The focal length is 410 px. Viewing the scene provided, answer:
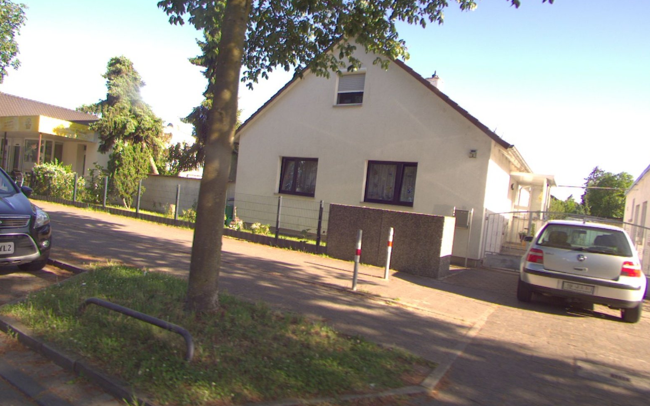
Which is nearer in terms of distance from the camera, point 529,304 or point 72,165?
point 529,304

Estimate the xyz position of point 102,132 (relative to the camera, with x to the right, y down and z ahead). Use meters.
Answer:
(-9.67, -2.96, 17.77)

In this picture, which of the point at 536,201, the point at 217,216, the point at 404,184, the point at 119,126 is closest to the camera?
the point at 217,216

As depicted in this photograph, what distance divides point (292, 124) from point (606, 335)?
10.6m

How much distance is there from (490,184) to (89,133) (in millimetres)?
18162

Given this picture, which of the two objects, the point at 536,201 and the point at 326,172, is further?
the point at 536,201

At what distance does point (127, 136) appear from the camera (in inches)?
710

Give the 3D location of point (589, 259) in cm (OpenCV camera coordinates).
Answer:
(400, 82, 623)

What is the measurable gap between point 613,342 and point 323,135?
9.61m

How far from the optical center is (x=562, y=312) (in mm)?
6651

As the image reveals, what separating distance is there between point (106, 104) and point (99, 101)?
0.27 m

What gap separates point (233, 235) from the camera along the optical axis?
11.4m

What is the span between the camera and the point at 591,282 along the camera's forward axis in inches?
242

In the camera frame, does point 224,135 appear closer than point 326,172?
Yes

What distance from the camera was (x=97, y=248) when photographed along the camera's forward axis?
26.3 ft

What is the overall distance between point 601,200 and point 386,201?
82.0m

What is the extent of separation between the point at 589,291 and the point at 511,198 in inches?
373

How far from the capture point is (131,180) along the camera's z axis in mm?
16374

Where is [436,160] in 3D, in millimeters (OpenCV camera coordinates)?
(3063, -1120, 11332)

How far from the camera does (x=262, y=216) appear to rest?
14400mm

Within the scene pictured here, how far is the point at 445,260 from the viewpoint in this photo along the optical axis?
861cm

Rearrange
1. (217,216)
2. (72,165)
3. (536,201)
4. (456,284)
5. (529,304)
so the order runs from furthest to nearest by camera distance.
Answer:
1. (72,165)
2. (536,201)
3. (456,284)
4. (529,304)
5. (217,216)

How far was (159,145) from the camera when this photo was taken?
17.5m
